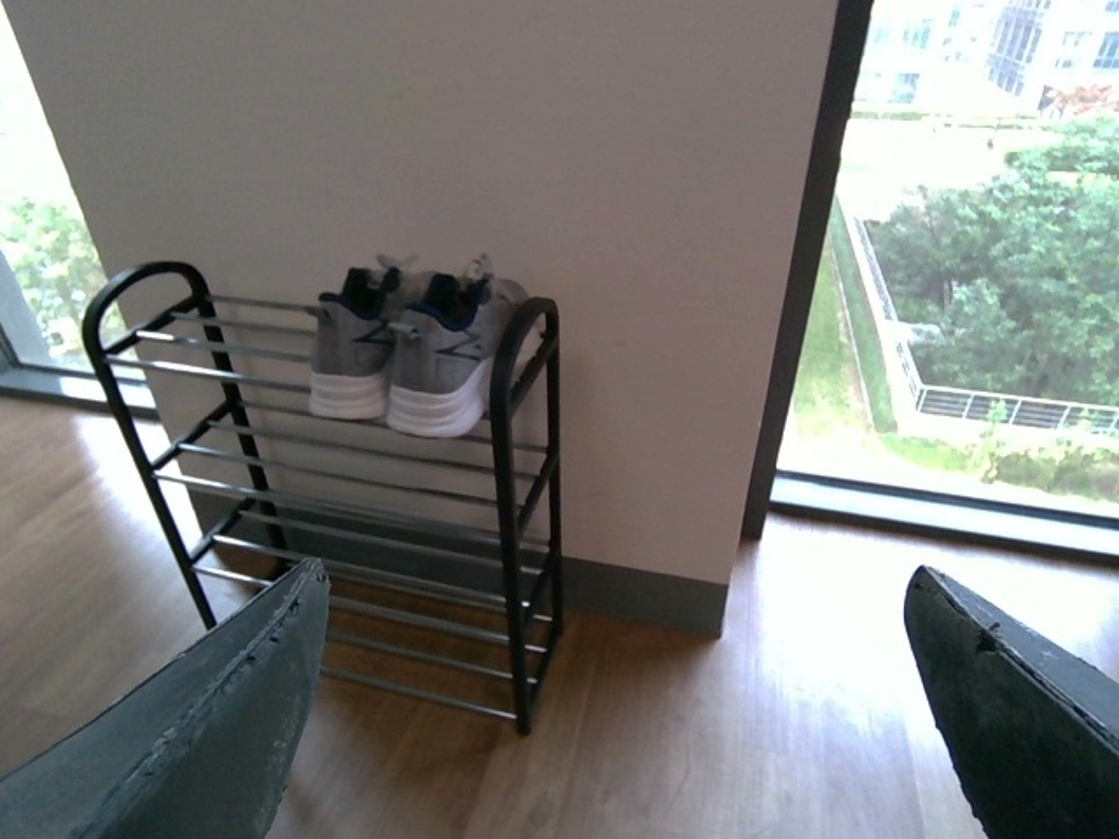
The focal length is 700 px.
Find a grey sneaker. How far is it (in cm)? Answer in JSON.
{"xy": [448, 332], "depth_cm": 56.1}
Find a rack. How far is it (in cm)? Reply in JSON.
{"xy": [222, 357], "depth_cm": 83.9}
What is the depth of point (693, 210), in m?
0.599
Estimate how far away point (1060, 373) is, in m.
1.096
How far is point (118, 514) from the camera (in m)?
1.313
